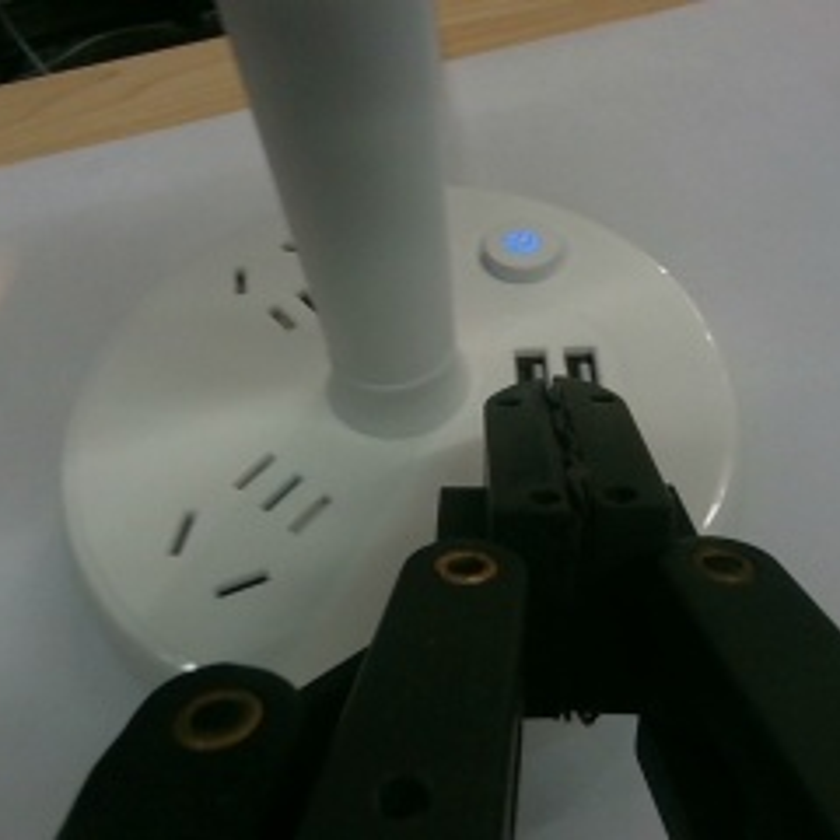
Prompt: As a shutter curtain closes across the frame starting from the right, which is hidden last, the small button seen at (519, 246) or the desk lamp?
Response: the desk lamp

Prompt: Suppose something hits the desk lamp on the side next to the small button seen at (519, 246). Does the desk lamp move left or right in the image?
Response: left

